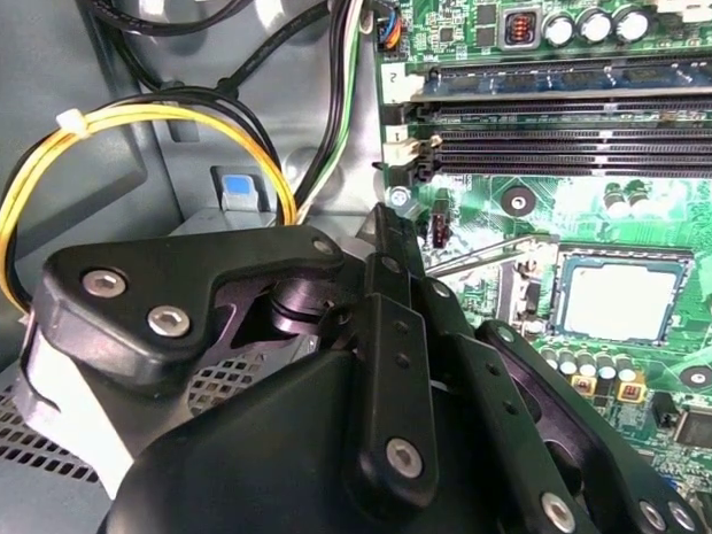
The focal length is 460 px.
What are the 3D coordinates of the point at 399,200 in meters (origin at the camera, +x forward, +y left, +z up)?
(0.175, -0.017, 0.026)

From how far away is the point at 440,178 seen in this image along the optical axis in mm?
168

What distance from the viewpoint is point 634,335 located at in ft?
0.57

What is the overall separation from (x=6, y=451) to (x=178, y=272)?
0.254ft

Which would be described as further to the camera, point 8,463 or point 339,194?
point 339,194

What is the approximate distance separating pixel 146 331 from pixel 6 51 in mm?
131

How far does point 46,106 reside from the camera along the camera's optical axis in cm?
15.3

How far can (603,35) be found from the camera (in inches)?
4.68

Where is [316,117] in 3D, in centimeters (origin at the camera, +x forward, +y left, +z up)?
(17.8, 1.6, 5.9)

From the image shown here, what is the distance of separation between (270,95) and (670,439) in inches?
9.06

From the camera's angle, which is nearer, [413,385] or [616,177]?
[413,385]

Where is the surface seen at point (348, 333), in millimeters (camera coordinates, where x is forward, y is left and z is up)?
(97, 2, -14)

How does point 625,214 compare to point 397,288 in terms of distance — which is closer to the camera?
point 397,288

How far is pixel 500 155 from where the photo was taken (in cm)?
15.1

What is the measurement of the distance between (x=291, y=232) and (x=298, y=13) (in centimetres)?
9.5

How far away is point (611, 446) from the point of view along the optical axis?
0.09 m

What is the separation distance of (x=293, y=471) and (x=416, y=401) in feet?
0.08

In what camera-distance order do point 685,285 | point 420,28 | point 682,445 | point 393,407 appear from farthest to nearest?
point 682,445, point 685,285, point 420,28, point 393,407

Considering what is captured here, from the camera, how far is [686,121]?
5.33 inches

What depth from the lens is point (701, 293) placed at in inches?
6.43

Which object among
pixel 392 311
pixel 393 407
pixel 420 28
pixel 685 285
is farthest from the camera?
pixel 685 285

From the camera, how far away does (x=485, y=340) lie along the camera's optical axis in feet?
0.39
